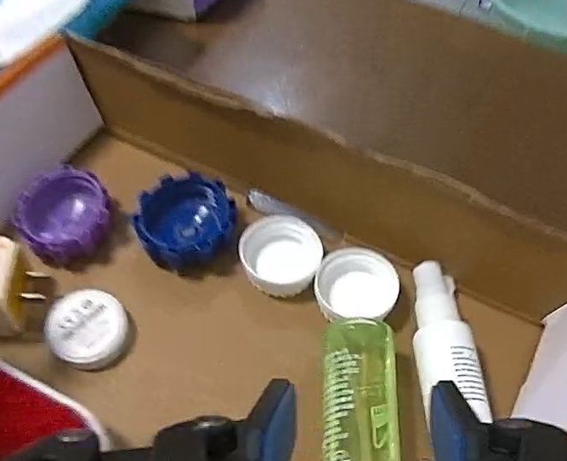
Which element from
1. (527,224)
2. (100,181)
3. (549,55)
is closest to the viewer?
(527,224)

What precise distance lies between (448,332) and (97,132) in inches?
9.62

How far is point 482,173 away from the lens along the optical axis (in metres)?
0.382

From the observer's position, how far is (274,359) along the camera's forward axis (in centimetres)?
29.8

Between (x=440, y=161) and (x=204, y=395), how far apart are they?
207 mm

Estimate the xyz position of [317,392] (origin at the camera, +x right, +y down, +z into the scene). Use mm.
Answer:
(15, 75, 288)

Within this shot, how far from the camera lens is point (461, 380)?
25.9 centimetres

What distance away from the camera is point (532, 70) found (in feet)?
1.495

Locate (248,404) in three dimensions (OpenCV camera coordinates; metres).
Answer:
(-0.017, 0.080, 0.284)

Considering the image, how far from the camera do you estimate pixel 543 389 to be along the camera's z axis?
25.9 cm

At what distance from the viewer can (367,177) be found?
0.301m

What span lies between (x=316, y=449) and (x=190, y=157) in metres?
0.181

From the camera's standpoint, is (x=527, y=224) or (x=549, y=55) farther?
(x=549, y=55)

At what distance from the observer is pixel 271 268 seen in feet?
1.046

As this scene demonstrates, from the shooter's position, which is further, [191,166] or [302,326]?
[191,166]

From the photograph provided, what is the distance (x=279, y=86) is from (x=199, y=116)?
0.358 ft

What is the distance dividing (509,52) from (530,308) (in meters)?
0.253

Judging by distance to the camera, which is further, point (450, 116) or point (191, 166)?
point (450, 116)

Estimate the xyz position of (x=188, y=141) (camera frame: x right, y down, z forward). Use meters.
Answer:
(-0.055, -0.050, 0.356)

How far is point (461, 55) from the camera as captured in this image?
46.2cm

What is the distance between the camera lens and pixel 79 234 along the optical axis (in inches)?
12.49

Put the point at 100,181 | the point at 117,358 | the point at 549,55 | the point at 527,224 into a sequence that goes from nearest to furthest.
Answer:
the point at 527,224 → the point at 117,358 → the point at 100,181 → the point at 549,55

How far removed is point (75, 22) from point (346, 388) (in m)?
0.282
